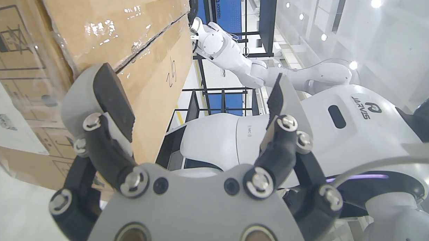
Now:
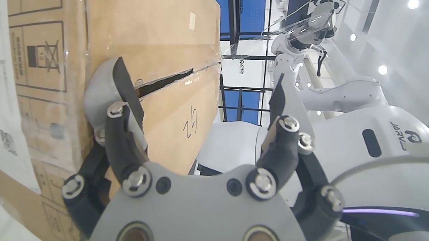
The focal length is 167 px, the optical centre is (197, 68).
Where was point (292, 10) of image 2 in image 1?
[263, 11]
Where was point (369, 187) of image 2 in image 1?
[340, 156]
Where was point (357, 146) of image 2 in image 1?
[325, 121]
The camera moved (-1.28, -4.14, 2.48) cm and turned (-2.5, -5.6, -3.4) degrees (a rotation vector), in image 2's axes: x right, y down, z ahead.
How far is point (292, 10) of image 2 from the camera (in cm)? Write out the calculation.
In image 1: (263, 11)
Lens distortion: small
Corrected for the turn = (263, 11) rotated by (2.5, 5.6, 3.4) degrees = (288, 5)
Disparity in y = 5 - 10 = -5 px, too small to triangulate
Depth by eye ~ 94.6 cm
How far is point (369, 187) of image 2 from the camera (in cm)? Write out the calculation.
In image 1: (340, 156)
Lens distortion: too large to triangulate
Depth by eye ~ 29.4 cm
